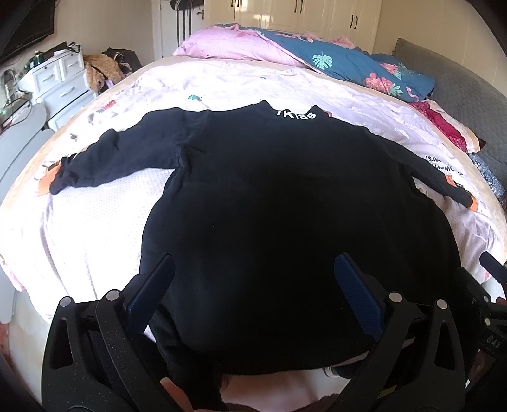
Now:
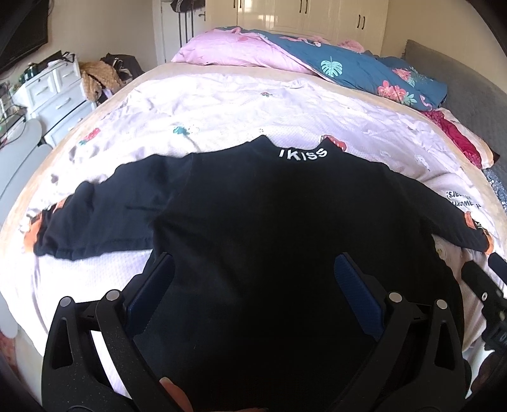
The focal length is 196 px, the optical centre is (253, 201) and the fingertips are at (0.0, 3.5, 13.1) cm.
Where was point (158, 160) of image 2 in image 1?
[179, 111]
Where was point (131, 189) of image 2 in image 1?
[157, 128]
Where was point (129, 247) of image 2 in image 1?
[155, 165]
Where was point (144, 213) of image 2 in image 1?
[170, 143]
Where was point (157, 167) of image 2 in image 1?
[179, 115]
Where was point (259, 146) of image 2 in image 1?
[261, 107]
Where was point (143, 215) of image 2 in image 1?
[169, 144]
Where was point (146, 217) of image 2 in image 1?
[172, 145]
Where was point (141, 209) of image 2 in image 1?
[167, 141]
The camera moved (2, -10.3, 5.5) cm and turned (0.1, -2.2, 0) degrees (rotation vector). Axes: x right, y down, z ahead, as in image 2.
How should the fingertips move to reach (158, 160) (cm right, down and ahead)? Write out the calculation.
Same point in image 1: (179, 111)
Lens distortion: too large to triangulate
Depth by eye ≈ 26.4 cm
Right of the camera ≈ -14.2 cm
Down from the camera ≈ -6.2 cm
Offset = (right, down, depth) - fingertips = (-14.2, -6.2, 26.4) - (0.0, 3.5, 13.1) = (-14.2, -9.7, 13.3) cm
Between the fingers? no
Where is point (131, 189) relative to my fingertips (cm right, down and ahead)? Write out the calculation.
Same point in image 1: (157, 128)
Lens distortion: too large to triangulate
Depth by eye ≈ 23.5 cm
Right of the camera ≈ -16.9 cm
Down from the camera ≈ -1.7 cm
Offset = (right, down, depth) - fingertips = (-16.9, -1.7, 23.5) - (0.0, 3.5, 13.1) = (-16.9, -5.2, 10.4) cm
Between the fingers? no
